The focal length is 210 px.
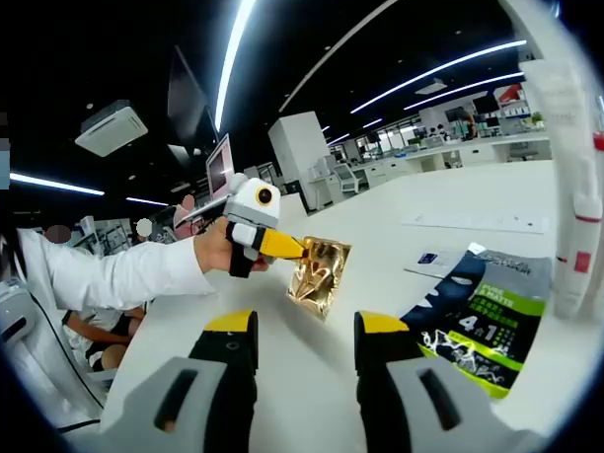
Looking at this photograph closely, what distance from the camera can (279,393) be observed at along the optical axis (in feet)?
0.410

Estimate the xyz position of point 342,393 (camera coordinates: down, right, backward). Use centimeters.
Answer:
(11.9, 2.8, -11.0)

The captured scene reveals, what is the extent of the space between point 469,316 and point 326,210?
2.198 ft

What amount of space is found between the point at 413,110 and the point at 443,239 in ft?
18.238

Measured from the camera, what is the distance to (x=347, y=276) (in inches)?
10.69

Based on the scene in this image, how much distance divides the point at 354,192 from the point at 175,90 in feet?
9.953

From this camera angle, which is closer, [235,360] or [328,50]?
[235,360]

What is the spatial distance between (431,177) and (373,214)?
0.378m

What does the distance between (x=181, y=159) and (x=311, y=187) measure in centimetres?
318.9

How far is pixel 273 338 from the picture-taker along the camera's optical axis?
0.199 metres

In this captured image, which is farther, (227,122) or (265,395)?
(227,122)

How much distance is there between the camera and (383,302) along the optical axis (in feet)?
0.630

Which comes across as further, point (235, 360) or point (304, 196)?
point (304, 196)

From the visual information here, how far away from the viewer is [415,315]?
0.487 feet

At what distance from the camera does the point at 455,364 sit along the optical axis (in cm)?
8.6

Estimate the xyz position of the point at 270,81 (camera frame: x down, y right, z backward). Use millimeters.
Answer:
(-2410, -532, -2820)

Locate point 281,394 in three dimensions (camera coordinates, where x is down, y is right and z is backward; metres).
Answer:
(0.132, -0.017, -0.124)

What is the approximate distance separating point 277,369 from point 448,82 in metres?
5.835

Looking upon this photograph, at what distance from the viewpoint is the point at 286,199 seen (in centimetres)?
211.3

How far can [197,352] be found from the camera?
66 millimetres

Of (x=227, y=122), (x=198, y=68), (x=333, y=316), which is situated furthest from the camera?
(x=227, y=122)

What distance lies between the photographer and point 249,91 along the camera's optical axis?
2921mm

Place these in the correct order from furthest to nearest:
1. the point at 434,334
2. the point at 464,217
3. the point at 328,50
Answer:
the point at 328,50, the point at 464,217, the point at 434,334
